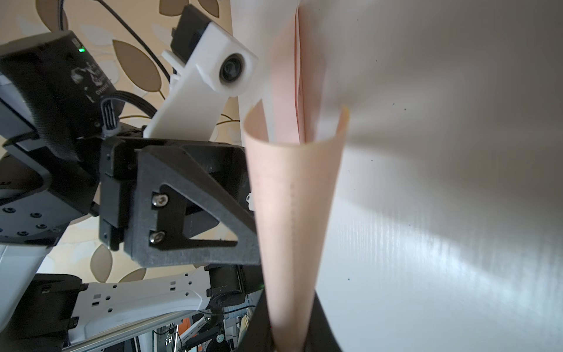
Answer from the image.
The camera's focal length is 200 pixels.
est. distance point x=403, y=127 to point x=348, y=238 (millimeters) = 113
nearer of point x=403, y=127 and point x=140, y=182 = point x=140, y=182
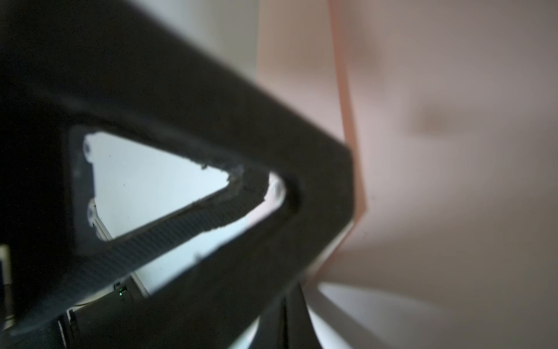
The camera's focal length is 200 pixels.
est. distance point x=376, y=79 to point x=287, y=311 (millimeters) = 75
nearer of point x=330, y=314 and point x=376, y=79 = point x=376, y=79
